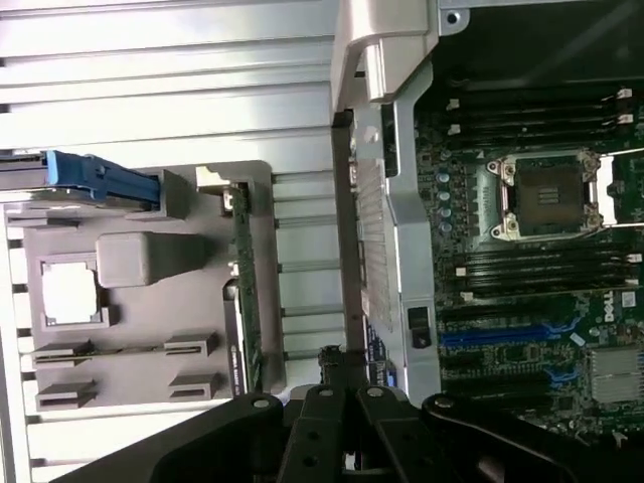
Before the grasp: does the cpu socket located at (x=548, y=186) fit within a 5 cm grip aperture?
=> no
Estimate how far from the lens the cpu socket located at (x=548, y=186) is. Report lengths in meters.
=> It's roughly 0.336 m from the lens.
